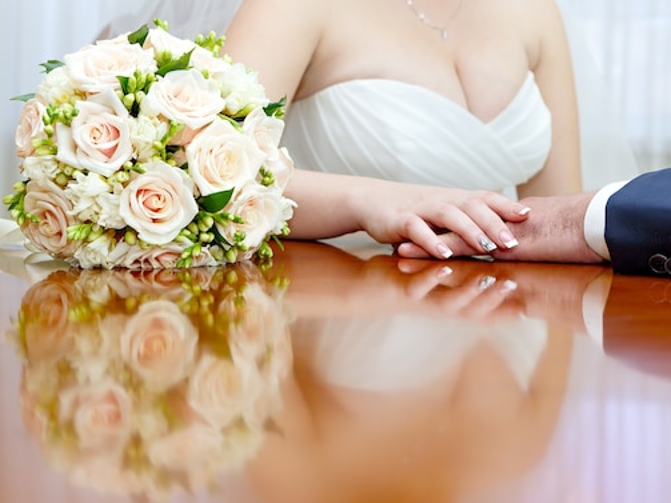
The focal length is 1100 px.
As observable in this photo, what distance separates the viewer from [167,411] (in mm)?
475

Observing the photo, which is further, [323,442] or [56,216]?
[56,216]

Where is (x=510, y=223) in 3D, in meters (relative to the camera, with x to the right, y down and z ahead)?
(0.21, -0.03, 1.35)

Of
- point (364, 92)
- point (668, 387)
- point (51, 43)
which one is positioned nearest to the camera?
point (668, 387)

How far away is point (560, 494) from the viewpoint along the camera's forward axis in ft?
1.17

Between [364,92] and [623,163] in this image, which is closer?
[364,92]

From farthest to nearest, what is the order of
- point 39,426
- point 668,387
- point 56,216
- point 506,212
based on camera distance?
point 506,212
point 56,216
point 668,387
point 39,426

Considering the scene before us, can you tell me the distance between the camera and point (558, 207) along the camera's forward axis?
4.30 feet

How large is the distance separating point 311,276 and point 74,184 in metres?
0.25

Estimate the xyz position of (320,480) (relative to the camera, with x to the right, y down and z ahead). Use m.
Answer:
(0.00, 0.08, 0.37)

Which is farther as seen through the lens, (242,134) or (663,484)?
(242,134)

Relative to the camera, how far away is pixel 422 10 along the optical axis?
82.5 inches

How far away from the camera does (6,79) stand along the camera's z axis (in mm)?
3474

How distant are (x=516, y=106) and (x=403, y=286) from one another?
1159mm

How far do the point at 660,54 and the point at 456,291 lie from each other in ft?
7.61

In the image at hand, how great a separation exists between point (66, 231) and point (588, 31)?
2.31 m

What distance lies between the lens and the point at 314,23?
1891 mm

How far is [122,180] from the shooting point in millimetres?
1076

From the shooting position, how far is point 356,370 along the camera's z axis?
0.58 metres

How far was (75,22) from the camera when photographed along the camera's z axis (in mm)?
3403

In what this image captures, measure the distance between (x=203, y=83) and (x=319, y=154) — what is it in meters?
0.89

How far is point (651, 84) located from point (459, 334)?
8.38 ft

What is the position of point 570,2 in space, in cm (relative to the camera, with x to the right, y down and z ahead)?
(66, -70, 307)
